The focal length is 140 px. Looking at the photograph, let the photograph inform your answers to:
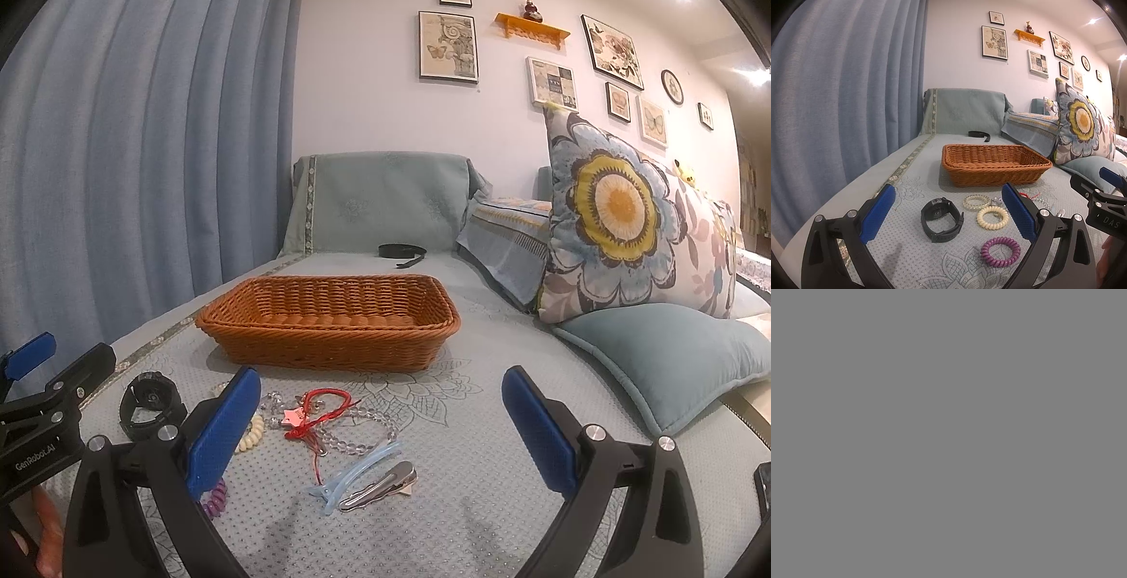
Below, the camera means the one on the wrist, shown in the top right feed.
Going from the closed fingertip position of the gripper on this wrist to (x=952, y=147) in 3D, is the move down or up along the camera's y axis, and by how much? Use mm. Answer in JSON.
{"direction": "up", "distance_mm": 34}

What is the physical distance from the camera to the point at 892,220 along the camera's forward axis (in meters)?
0.19

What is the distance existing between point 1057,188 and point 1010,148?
219 millimetres

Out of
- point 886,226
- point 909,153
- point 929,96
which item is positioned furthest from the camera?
point 929,96

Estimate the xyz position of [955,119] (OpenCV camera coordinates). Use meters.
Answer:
(0.058, -0.253, 1.223)

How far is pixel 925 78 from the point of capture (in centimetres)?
132.2

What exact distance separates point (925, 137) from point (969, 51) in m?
1.08

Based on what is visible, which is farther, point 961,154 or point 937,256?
point 961,154

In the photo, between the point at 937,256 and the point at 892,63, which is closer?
the point at 937,256

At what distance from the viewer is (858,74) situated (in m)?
0.38

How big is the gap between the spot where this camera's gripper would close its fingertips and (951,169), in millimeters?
141

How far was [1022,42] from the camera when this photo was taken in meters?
1.14

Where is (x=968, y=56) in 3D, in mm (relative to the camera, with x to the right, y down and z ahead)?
(215, -987, 1249)

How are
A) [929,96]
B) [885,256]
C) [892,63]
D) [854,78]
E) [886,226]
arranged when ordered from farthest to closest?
[929,96] → [892,63] → [854,78] → [886,226] → [885,256]

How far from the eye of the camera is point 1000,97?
1230 millimetres

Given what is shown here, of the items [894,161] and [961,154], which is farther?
[894,161]

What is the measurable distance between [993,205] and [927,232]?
0.457 feet

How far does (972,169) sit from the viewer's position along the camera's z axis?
10.49 inches

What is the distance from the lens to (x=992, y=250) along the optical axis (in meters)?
0.14

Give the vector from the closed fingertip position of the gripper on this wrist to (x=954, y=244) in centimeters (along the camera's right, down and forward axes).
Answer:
(0.8, 10.2, 2.6)

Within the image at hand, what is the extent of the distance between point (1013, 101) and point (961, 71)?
2.161 ft

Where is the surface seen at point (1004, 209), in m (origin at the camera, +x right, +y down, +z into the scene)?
(0.107, 0.119, 0.225)

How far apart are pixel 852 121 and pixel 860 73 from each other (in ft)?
0.62

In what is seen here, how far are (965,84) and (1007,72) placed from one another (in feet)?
1.70

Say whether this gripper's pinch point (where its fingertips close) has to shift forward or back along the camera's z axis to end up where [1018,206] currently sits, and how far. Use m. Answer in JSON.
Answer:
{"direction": "back", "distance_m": 0.054}

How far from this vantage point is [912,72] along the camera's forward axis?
1051 millimetres

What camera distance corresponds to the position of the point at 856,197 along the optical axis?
0.829 ft
